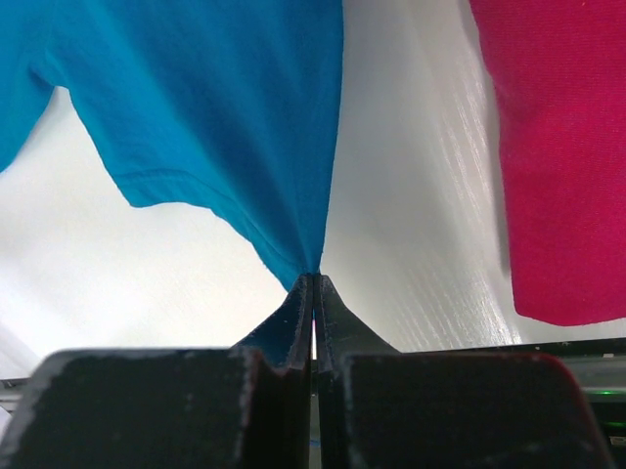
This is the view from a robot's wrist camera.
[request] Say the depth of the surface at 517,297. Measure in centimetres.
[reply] About 15.0 centimetres.
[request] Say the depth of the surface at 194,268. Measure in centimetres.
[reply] About 25.8 centimetres.
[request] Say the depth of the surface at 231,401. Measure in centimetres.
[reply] About 3.2 centimetres.
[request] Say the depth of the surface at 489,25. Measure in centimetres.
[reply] About 10.1 centimetres.
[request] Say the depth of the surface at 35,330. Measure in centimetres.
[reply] About 43.5 centimetres.
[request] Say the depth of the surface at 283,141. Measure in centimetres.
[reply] About 16.6 centimetres.
